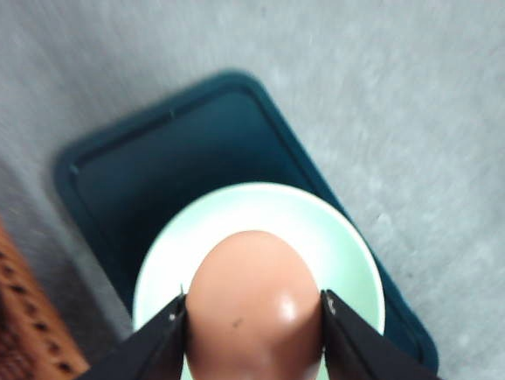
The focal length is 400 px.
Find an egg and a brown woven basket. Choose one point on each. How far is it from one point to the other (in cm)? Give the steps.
Egg: at (252, 298), depth ≈ 10.5 cm
Brown woven basket: at (41, 345), depth ≈ 19.0 cm
Gap in the image plane ≈ 11.0 cm
Depth gap = 19.0 - 10.5 = 8.5 cm
Distance = sqrt(gap in the image plane^2 + depth gap^2) = sqrt(11.0^2 + 8.5^2) = 13.9 cm
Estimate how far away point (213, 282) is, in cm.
10.9
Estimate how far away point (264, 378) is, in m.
0.104
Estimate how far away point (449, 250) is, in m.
0.313
